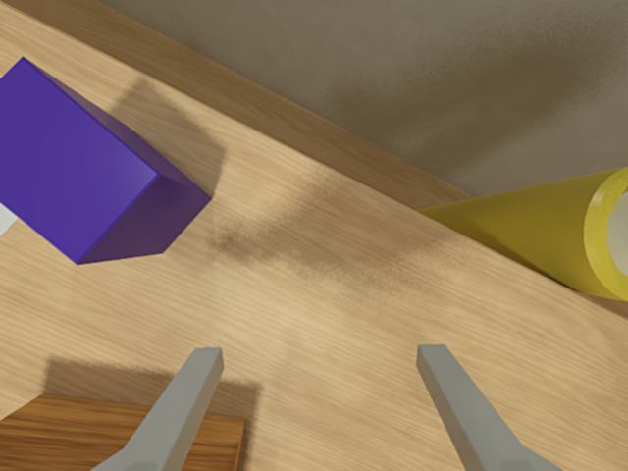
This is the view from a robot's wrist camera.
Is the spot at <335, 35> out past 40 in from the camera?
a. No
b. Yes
a
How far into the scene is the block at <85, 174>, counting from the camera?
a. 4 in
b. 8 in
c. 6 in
a
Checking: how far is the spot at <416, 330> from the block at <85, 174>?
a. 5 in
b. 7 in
b
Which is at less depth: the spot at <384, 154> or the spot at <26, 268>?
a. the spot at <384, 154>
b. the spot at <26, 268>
b
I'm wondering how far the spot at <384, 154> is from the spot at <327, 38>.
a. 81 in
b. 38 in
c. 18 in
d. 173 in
c
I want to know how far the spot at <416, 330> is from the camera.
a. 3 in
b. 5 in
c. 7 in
c
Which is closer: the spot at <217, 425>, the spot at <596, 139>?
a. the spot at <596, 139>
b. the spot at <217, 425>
b
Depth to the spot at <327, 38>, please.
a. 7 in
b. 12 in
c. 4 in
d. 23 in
d
